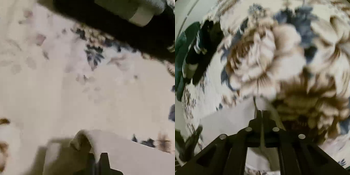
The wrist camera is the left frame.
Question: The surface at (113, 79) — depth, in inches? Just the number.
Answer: 9.9

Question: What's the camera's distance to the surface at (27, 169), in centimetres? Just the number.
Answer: 14.5

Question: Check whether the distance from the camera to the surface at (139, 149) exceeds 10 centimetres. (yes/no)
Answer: Yes

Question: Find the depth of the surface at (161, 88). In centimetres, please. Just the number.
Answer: 29.5

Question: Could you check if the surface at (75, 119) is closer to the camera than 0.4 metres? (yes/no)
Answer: Yes

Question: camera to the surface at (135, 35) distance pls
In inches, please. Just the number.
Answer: 11.7

